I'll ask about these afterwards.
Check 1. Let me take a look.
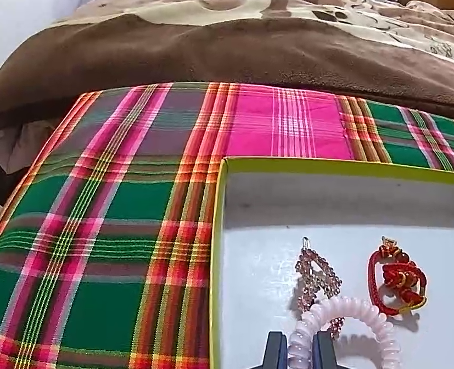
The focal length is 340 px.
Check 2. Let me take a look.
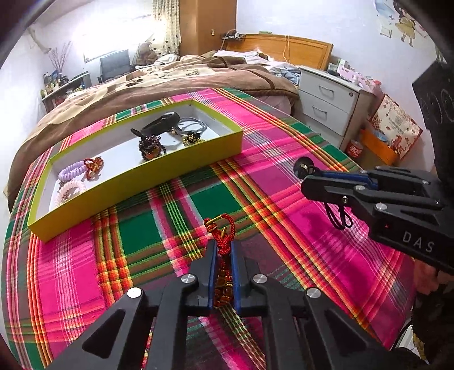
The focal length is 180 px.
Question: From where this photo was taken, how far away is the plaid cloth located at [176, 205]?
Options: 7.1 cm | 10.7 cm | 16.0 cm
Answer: 16.0 cm

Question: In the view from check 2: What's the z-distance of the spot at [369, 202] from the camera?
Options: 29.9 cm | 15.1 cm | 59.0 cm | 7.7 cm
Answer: 7.7 cm

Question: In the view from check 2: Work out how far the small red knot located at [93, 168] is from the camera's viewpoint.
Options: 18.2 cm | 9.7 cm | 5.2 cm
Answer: 18.2 cm

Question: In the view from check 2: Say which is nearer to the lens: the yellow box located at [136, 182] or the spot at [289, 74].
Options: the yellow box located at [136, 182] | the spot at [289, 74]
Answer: the yellow box located at [136, 182]

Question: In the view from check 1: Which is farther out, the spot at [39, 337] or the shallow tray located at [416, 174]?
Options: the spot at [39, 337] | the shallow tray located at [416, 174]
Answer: the shallow tray located at [416, 174]

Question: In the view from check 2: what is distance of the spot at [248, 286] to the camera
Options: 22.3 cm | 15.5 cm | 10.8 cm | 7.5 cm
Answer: 7.5 cm

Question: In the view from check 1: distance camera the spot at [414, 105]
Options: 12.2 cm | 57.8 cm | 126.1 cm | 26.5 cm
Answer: 57.8 cm

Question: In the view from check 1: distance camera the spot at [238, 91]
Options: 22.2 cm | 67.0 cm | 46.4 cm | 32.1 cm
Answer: 32.1 cm

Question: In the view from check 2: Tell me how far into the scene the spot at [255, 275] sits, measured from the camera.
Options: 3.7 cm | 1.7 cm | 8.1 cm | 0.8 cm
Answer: 8.1 cm

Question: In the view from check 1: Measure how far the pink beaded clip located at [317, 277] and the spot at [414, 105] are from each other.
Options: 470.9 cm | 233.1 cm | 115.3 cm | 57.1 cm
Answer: 57.1 cm

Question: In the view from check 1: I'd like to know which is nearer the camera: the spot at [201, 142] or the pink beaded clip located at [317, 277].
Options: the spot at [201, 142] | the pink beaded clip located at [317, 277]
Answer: the pink beaded clip located at [317, 277]

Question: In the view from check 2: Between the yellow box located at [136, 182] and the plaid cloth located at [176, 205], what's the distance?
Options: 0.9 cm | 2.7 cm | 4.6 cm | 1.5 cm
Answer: 4.6 cm

